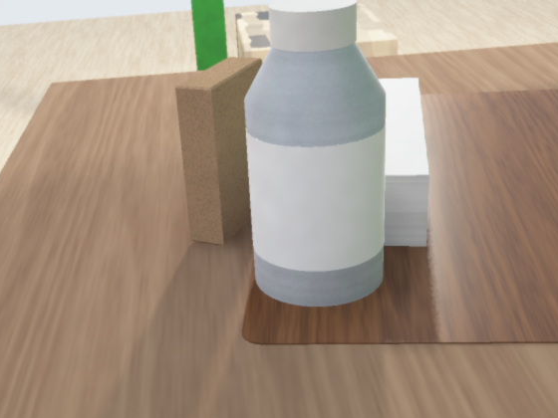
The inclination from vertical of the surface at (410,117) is 90°.
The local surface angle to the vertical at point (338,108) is 30°.
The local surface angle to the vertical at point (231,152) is 0°.
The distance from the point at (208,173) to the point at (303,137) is 7.5 centimeters.
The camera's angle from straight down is 66°.
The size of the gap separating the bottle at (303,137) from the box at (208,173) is 2.4 centimeters.
